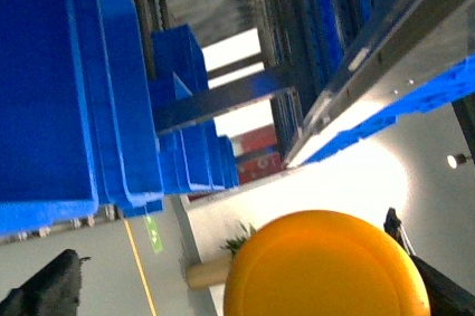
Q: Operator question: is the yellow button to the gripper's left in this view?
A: No.
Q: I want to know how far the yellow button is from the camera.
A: Approximately 86 millimetres.
